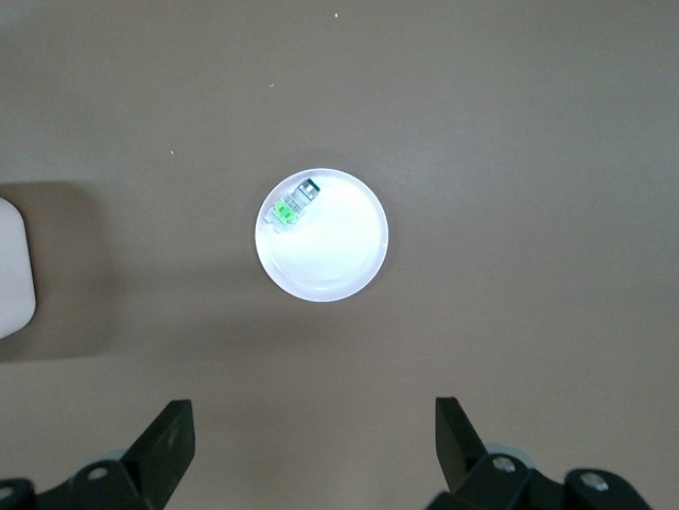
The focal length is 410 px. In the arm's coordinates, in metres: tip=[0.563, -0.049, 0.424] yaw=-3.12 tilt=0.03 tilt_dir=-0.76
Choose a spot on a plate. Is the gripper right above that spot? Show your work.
Plate: at (331, 254)
Spot straight below the gripper: (337, 270)
Gap right in the image ≈ -0.009 m
Gap up in the image ≈ 0.022 m
Image right, in the arm's axes = (cos(yaw), sin(yaw)) = (cos(-3.12), sin(-3.12)) = (-1.000, -0.022)
Image up, in the arm's axes = (-sin(yaw), cos(yaw)) = (0.022, -1.000)
Move = gap right × image right + gap up × image up = -0.009 × (-1.000, -0.022) + 0.022 × (0.022, -1.000) = (0.009, -0.022) m
Target = tip + move = (0.563, -0.049) + (0.009, -0.022) = (0.572, -0.071) m
Distance to move = √(0.009² + (-0.022)²) = 0.024 m
Lined up (within 0.02 m)? 0.024 ≥ 0.02, so no
